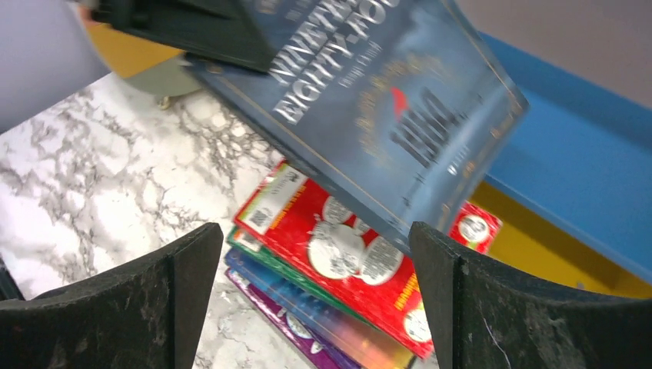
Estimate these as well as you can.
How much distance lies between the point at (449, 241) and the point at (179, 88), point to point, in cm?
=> Approx. 55.0 centimeters
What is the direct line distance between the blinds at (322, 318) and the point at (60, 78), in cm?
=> Not in the image
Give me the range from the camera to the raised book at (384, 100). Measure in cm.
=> Approx. 22.1 centimeters
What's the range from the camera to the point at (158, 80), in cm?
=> Approx. 51.3 centimeters
